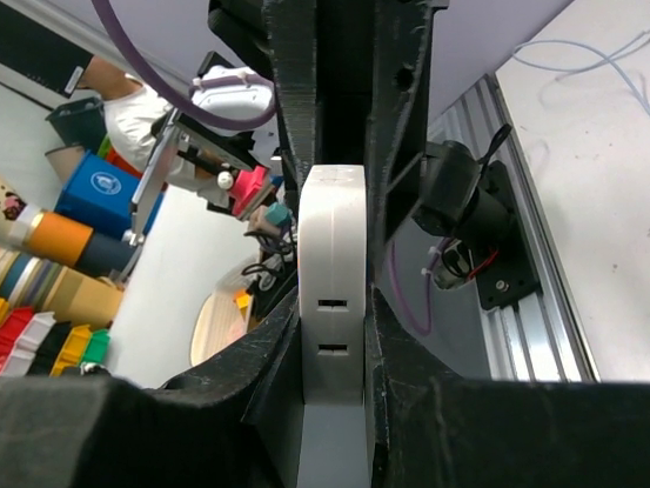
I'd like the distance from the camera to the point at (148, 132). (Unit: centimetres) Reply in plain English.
In this image, the depth of the point at (148, 132) is roughly 110.1 centimetres.
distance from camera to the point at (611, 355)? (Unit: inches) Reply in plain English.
The point at (611, 355) sits 14.5 inches from the camera.
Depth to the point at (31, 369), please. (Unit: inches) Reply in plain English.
The point at (31, 369) appears at a camera distance of 74.3 inches.
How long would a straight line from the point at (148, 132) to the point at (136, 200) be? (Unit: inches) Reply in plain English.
Going straight from the point at (148, 132) to the point at (136, 200) covers 14.3 inches.
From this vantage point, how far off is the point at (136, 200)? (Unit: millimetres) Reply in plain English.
The z-distance from the camera to the point at (136, 200) is 804 millimetres.
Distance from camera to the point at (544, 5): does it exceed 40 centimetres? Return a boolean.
True
